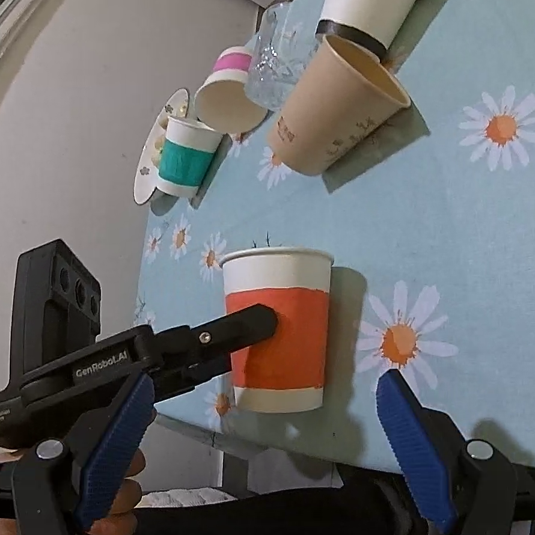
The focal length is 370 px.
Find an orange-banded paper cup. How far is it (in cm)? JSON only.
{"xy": [277, 376], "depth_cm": 20.0}
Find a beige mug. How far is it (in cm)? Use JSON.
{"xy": [344, 94], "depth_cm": 19.2}
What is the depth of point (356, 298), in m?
0.23
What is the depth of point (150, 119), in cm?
96.0
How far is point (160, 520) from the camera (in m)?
0.36
